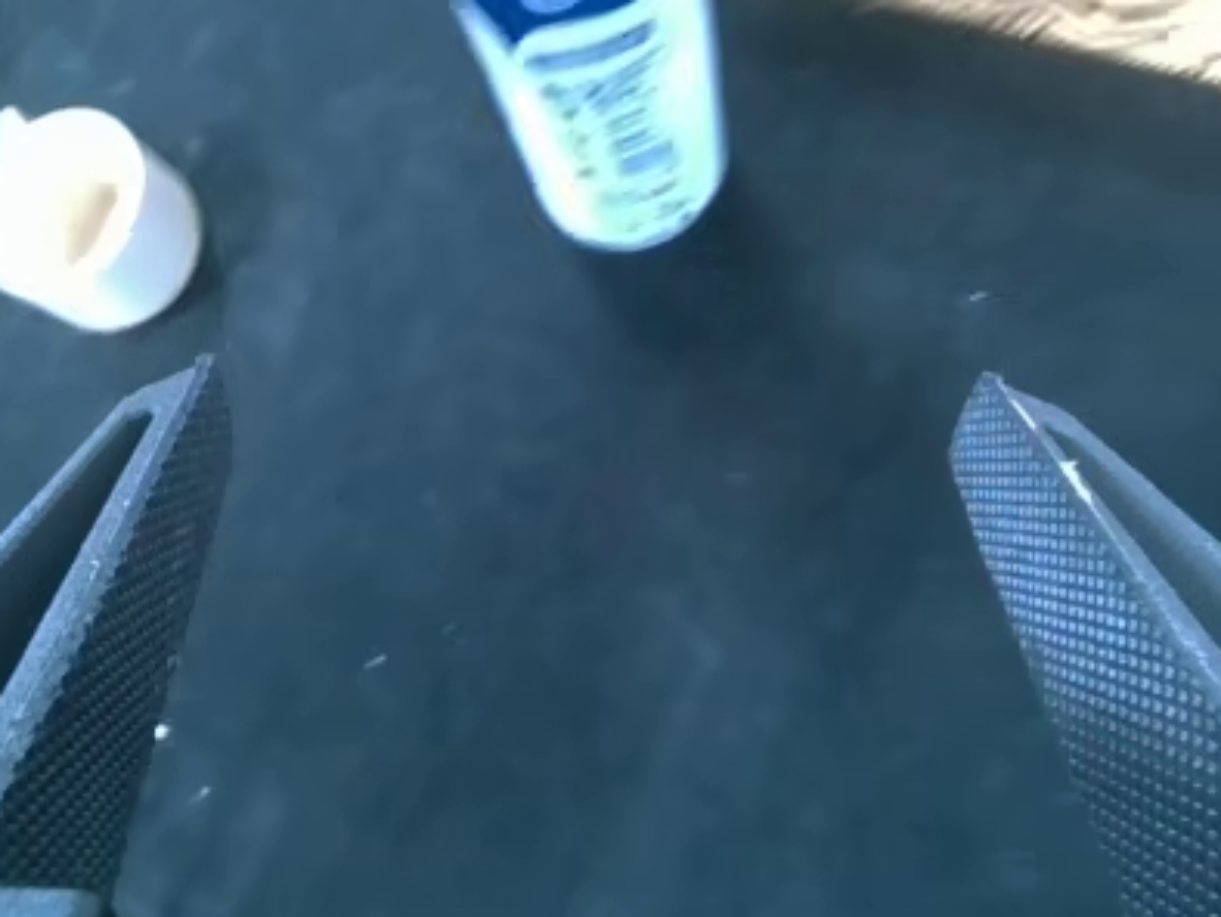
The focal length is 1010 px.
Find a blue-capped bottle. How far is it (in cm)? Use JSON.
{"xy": [587, 41], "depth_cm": 18.7}
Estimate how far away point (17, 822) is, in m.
0.079
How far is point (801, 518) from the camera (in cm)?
25.1
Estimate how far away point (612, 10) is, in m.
0.182
